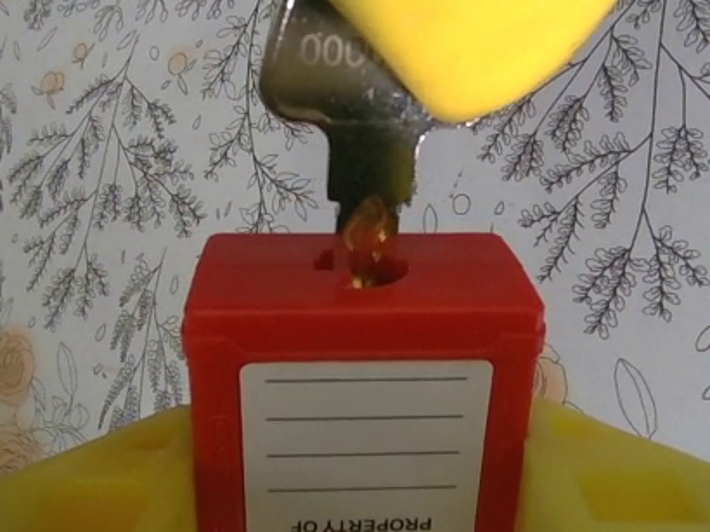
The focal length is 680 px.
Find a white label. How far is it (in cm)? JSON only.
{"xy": [362, 451], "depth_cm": 7.3}
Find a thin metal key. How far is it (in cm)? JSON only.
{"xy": [324, 78], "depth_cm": 6.7}
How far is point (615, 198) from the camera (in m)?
0.189
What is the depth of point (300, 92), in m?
0.068
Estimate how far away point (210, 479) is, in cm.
7.4
